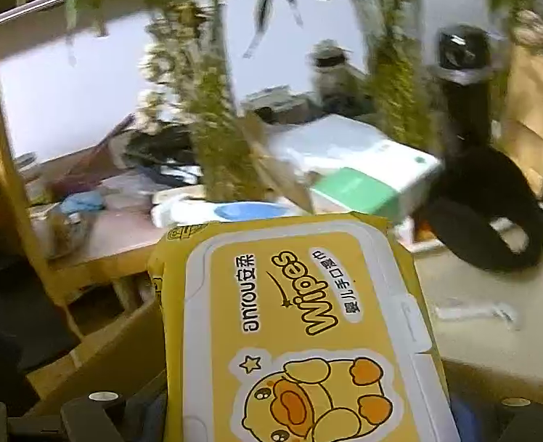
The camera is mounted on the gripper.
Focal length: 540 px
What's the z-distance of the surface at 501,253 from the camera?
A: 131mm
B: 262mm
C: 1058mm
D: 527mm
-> D: 527mm
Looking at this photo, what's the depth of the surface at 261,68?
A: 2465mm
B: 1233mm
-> B: 1233mm
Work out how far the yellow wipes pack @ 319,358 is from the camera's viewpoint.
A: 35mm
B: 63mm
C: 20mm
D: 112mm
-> D: 112mm
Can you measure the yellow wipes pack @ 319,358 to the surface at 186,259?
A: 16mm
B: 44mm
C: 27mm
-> B: 44mm
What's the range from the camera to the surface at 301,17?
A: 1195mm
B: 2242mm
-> A: 1195mm
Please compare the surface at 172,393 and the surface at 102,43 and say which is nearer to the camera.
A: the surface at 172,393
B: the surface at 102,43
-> A: the surface at 172,393
